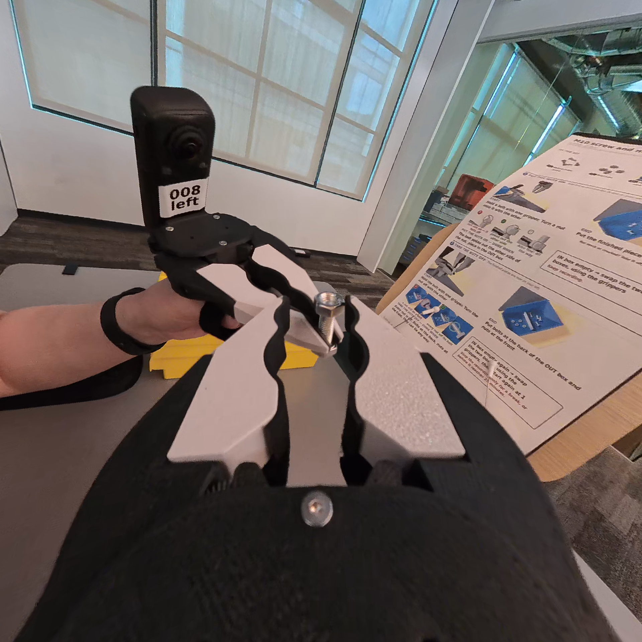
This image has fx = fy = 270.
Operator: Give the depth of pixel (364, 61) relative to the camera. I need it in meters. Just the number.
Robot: 2.596
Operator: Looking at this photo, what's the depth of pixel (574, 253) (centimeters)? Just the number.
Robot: 33.2
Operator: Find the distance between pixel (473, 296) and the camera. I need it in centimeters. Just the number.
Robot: 39.9
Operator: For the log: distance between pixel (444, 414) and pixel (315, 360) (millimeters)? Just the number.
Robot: 470
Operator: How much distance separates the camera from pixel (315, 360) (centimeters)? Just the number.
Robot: 53.7
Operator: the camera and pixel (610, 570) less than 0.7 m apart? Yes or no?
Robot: No.
